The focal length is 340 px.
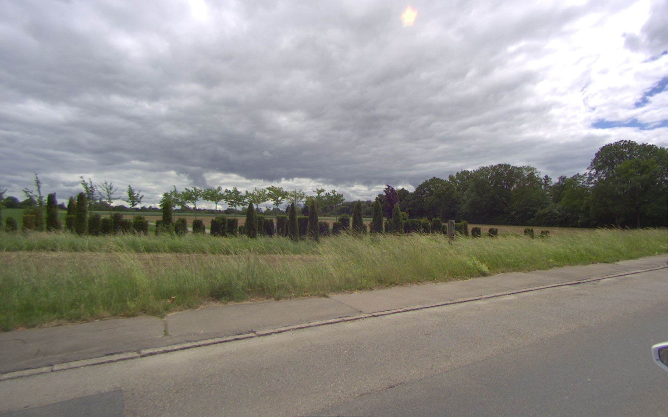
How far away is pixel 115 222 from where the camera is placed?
24.8 m

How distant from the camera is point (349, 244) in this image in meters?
10.3

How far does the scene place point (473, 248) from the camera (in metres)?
11.4

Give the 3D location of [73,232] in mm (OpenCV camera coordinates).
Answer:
(-14618, 1154, 19039)

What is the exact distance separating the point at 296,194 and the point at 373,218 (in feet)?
31.9

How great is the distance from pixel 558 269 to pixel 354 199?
1145 cm

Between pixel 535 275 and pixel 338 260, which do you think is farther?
pixel 535 275

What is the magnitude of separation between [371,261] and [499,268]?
4251mm

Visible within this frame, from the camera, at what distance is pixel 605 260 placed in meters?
12.7

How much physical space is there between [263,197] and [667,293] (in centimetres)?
2419

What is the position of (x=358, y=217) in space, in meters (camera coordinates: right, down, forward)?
(1.26, 0.33, 19.70)

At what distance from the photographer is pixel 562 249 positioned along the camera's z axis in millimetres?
12766

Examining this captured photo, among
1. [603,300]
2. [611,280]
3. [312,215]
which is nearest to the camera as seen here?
[603,300]

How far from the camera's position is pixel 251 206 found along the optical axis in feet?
64.0

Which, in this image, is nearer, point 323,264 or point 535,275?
point 323,264

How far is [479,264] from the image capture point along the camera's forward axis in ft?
31.2

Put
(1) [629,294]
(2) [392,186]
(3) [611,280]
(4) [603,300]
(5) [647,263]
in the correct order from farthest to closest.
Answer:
(2) [392,186], (5) [647,263], (3) [611,280], (1) [629,294], (4) [603,300]

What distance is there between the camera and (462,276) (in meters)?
8.98

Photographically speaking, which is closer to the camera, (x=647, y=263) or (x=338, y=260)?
(x=338, y=260)

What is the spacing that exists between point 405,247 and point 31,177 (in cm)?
3080

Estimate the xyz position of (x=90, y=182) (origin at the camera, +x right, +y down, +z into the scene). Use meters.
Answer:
(-19.54, -2.16, 27.18)

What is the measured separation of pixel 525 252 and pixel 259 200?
20.4 meters

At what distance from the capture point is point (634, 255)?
14.5m
